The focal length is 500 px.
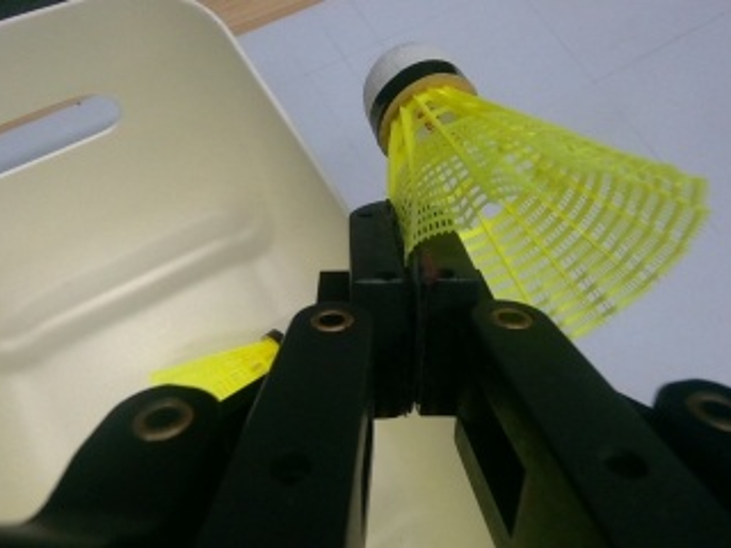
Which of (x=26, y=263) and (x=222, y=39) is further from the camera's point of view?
(x=26, y=263)

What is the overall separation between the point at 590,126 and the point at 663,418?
33.1 cm

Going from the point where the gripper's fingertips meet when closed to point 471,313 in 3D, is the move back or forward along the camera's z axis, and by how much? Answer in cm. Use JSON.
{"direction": "back", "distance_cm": 2.9}

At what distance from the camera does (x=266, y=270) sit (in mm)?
292

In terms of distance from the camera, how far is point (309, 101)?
0.334 meters

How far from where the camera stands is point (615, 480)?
1.96 inches

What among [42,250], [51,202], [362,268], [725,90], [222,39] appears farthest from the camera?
[725,90]

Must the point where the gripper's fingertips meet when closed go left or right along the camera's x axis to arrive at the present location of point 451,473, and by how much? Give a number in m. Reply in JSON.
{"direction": "right", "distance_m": 0.042}

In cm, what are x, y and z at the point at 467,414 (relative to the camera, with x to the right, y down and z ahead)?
(1.8, 2.4, 8.5)

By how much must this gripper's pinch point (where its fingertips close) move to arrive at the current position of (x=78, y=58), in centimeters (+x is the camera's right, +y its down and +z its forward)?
(-11.0, -7.5, 7.3)

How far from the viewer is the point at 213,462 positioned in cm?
6.0

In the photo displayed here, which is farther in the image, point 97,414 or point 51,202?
point 97,414

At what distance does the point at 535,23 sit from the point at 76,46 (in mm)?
319

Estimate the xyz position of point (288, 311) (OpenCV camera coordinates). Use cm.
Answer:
(-4.4, 2.2, 28.6)

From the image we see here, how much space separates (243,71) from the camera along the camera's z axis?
0.171 meters

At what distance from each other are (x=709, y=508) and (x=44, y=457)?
11.55 inches

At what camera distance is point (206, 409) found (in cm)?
6.3

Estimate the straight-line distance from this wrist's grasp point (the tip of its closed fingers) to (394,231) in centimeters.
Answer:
0.6

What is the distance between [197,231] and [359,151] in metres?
0.115

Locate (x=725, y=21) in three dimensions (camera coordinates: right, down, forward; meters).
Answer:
(0.282, -0.198, 0.385)

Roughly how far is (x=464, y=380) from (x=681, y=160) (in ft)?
1.125

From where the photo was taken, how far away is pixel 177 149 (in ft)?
0.800

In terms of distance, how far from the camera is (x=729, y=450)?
5.5 cm

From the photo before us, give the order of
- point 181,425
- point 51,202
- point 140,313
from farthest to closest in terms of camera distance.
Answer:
point 140,313, point 51,202, point 181,425

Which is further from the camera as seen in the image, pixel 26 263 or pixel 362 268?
pixel 26 263

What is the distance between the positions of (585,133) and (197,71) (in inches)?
10.40

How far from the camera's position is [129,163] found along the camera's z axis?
0.238 m
